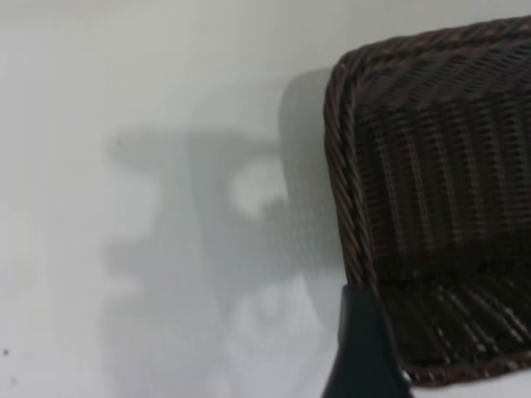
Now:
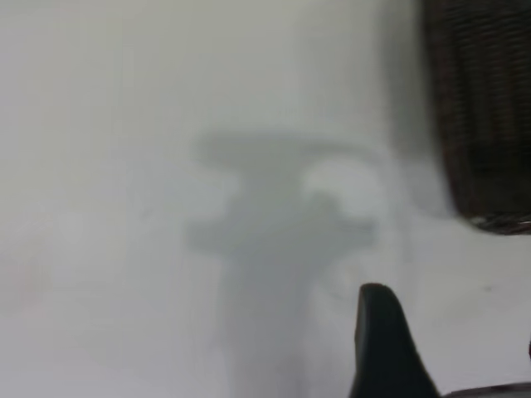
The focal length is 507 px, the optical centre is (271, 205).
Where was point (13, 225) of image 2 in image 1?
out of view
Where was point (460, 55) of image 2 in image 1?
[373, 157]
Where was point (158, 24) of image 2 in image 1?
out of view
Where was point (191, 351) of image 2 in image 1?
out of view
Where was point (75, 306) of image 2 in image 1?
out of view
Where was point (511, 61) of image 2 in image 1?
[428, 162]
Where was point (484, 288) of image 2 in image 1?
out of view
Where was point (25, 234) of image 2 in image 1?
out of view
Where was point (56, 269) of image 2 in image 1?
out of view
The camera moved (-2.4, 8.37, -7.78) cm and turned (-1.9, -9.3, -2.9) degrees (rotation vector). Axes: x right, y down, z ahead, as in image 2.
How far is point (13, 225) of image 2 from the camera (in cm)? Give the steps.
In image 1: out of view, so can't triangulate
Estimated depth ≈ 47.0 cm
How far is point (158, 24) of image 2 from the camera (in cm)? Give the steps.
In image 1: out of view, so can't triangulate
Estimated depth ≈ 45.1 cm
